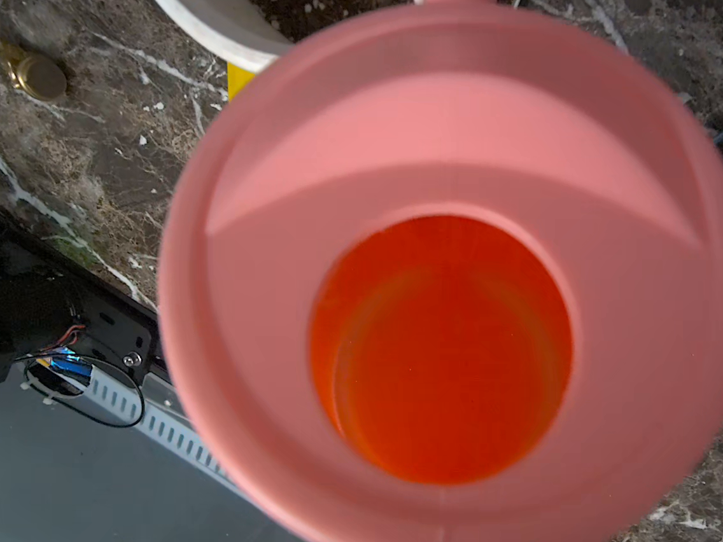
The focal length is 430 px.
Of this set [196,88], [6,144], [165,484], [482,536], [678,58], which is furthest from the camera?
[165,484]

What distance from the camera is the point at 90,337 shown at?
45.1cm

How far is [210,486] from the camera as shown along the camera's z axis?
0.462m

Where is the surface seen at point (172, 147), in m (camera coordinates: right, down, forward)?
(-0.145, -0.090, 0.378)

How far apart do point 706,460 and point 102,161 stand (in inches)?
21.19

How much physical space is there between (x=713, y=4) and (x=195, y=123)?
1.168 feet

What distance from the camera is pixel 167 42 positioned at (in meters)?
0.357

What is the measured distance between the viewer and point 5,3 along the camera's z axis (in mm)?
397

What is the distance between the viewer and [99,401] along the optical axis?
18.95 inches

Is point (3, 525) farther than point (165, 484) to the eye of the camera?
Yes

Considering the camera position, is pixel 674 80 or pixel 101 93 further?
pixel 101 93

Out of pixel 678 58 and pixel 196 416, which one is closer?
pixel 196 416

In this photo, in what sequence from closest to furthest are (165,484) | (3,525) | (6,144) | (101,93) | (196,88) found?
(196,88) → (101,93) → (6,144) → (165,484) → (3,525)

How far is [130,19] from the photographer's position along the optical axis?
0.363 metres

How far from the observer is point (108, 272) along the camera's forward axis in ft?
1.430

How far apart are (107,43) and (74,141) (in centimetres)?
8.4

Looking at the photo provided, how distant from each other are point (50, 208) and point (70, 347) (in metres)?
0.121

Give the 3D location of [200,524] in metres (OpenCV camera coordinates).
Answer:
(-0.172, 0.259, 0.483)

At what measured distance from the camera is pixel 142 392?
0.456 m

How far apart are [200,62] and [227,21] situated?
169 millimetres

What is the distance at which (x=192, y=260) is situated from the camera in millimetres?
69

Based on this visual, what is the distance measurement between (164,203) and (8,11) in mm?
172

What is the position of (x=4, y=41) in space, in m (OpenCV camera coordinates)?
(-0.270, -0.163, 0.398)
